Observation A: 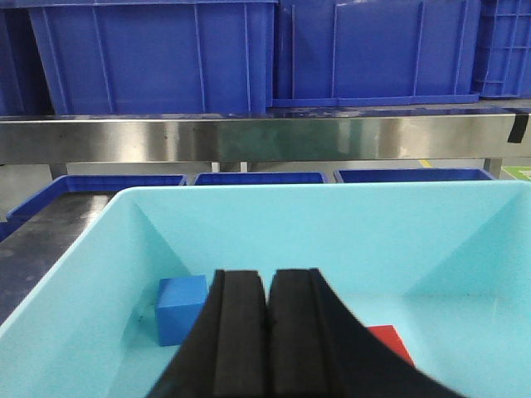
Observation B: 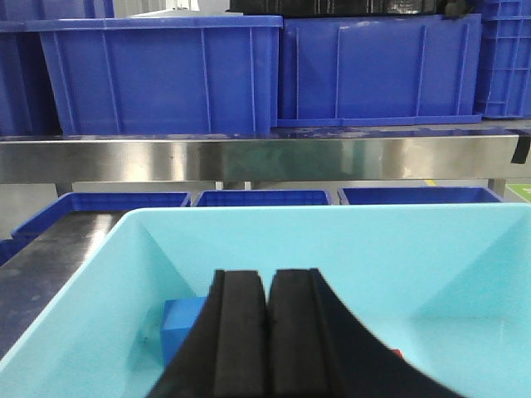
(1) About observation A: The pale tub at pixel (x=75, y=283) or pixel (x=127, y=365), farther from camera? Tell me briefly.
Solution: Pixel (x=127, y=365), I'd say.
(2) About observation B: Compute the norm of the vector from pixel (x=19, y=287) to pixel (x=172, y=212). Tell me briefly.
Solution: Around 20.3 cm, point to point.
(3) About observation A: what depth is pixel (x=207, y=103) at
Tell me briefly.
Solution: 59.9 cm.
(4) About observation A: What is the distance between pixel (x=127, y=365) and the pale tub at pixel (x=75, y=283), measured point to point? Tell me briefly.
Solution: Estimated: 8.5 cm.
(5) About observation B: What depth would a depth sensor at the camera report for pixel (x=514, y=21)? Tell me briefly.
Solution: Roughly 66.5 cm from the viewpoint.
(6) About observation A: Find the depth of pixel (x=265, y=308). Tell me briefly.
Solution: About 9.3 cm from the camera.
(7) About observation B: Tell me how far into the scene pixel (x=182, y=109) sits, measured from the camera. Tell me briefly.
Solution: I'd estimate 60.3 cm.
